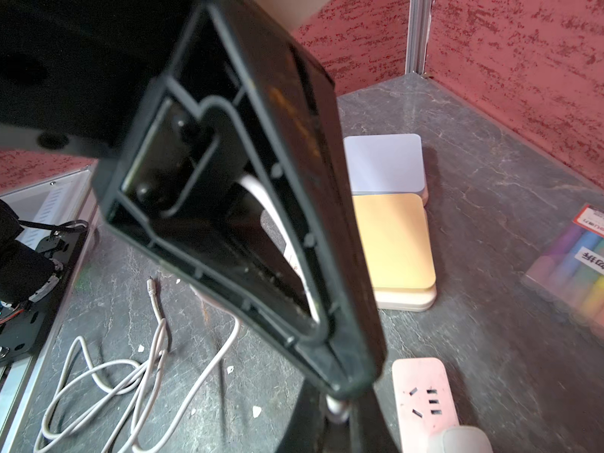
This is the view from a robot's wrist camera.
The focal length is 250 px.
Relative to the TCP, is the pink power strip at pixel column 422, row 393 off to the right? Yes
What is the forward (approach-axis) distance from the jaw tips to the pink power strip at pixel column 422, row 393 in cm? 6.3 cm
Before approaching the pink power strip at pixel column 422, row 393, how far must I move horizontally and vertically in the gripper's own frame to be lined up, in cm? Right: 7.4 cm / down: 11.9 cm
